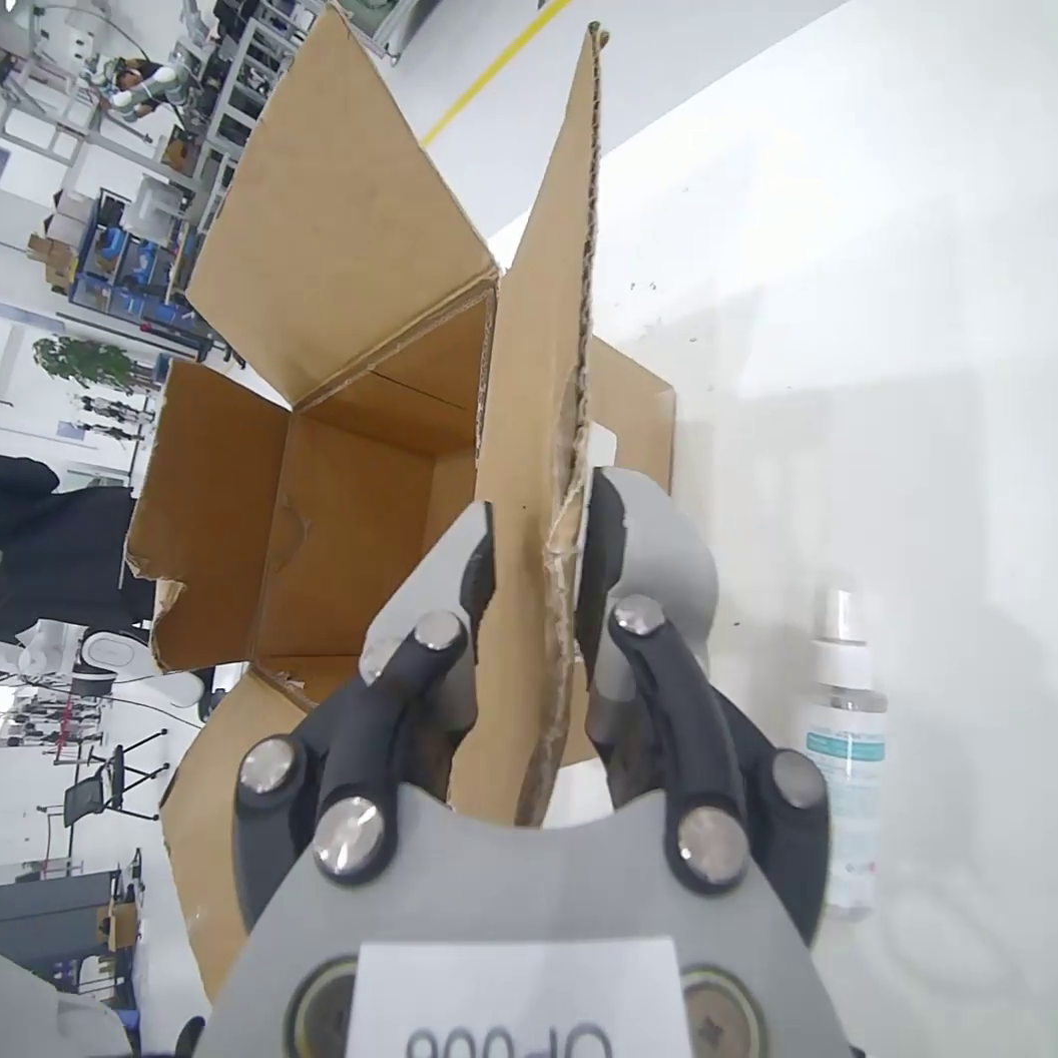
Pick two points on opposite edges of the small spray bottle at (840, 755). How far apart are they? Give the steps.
Physical size: about 14.1 cm
Edges: (834, 914), (848, 592)
Apparent size = sqrt((848 - 834)^2 + (914 - 592)^2) = 322 px
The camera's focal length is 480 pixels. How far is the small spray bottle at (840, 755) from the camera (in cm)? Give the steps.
Depth = focal length * physical size / apparent size = 480 * 14.1 / 322 = 21.0 cm
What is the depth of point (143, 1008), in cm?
337.7
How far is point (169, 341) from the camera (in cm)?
512.1
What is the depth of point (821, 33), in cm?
28.1
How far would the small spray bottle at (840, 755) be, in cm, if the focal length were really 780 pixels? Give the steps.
Depth = focal length * physical size / apparent size = 780 * 14.1 / 322 = 34.2 cm
